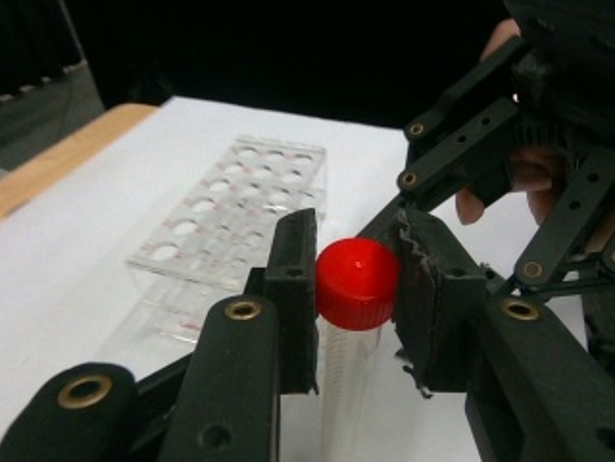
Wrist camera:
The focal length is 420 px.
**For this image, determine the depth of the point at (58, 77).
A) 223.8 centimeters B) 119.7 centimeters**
A

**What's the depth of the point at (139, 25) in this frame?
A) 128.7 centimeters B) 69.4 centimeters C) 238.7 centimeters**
A

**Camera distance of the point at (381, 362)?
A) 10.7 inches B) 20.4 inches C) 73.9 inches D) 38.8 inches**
A

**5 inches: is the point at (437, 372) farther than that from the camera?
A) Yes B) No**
B

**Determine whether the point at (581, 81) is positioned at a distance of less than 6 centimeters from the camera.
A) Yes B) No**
B

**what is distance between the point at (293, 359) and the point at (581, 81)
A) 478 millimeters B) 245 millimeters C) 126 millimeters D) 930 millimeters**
C

